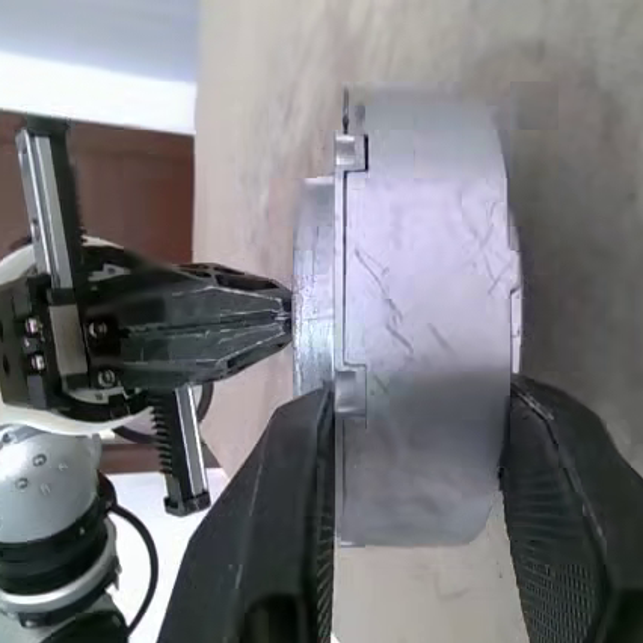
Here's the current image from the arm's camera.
The longest measurement of the motor housing at (x=433, y=311) is around eight centimetres.
The real-world width of the motor housing at (x=433, y=311) is close to four centimetres.
